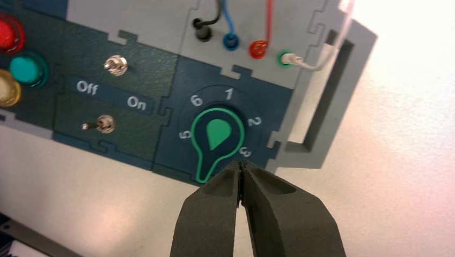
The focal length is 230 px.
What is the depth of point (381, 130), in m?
0.268
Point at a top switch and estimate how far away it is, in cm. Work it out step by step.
Pixel: (115, 64)
Edges: (109, 58), (125, 71)
Span in the image = √((125 − 109)² + (71 − 58)²) = 21 px
Actual span ≈ 1.7 cm
Distance = focal length × actual span / span in the image = 230 × 1.7 / 21 = 18.6 cm
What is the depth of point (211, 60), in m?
0.187
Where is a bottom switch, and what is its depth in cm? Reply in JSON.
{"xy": [102, 123], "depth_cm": 20.5}
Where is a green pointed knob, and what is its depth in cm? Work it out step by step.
Pixel: (213, 141)
Edges: (193, 145), (241, 145)
Span in the image = 241 − 193 = 48 px
Actual span ≈ 3.8 cm
Distance = focal length × actual span / span in the image = 230 × 3.8 / 48 = 18.2 cm
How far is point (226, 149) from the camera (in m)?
0.181
